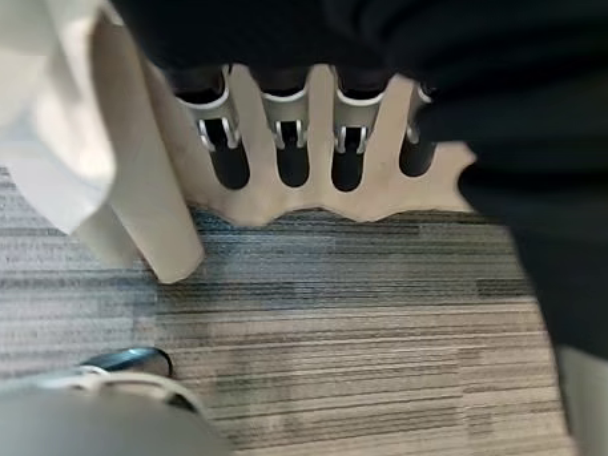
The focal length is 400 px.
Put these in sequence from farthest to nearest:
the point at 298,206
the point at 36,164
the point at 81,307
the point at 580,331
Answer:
the point at 81,307 → the point at 298,206 → the point at 36,164 → the point at 580,331

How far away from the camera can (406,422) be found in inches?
22.63

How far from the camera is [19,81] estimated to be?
150 millimetres

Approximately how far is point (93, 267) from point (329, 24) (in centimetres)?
54.1

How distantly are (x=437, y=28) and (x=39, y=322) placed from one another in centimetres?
58.8

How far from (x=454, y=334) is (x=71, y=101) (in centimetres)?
59.0

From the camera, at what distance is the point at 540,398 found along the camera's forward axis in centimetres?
62.3

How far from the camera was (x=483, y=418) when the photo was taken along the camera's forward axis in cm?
59.9

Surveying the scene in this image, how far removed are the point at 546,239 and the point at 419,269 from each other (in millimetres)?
576

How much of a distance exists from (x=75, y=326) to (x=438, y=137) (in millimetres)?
561

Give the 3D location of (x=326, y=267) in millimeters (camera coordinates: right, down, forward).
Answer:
(33, 58, 588)

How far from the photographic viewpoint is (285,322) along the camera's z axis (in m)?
0.564

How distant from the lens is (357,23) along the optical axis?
0.063 m

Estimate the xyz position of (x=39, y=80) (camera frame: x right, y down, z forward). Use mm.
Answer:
(-102, -57, 153)

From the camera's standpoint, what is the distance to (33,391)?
24.3cm

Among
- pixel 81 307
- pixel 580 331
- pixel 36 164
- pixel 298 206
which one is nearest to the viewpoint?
pixel 580 331

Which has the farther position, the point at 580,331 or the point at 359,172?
the point at 359,172

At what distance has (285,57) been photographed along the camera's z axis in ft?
0.292

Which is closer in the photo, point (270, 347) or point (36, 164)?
point (36, 164)

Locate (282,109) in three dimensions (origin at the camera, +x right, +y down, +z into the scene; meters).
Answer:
(-0.008, -0.045, 0.150)

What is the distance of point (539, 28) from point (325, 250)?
1.792ft

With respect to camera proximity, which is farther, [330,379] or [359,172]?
[330,379]

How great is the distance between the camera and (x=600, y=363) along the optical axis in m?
0.062
